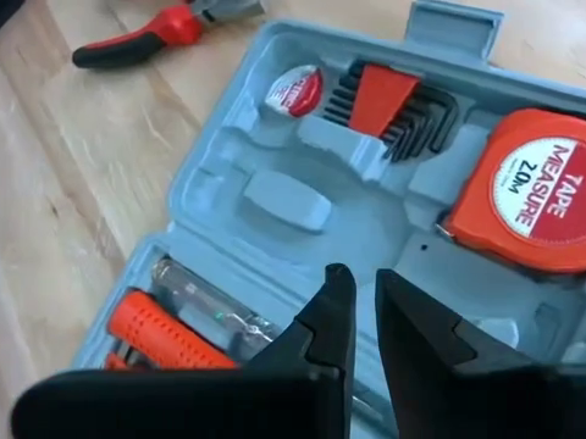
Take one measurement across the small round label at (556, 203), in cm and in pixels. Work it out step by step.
True size ≈ 4.1 cm
Edges: (556, 137), (556, 243)
Size in pixels = 243 - 137 = 106 px
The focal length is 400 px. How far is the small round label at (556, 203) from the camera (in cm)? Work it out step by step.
Depth = focal length × true size / size in pixels = 400 × 4.1 / 106 = 15.5 cm
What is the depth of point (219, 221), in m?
0.214
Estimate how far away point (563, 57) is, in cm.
18.5
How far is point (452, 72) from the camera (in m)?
0.176
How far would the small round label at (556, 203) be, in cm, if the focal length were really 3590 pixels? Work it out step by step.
Depth = focal length × true size / size in pixels = 3590 × 4.1 / 106 = 138.9 cm
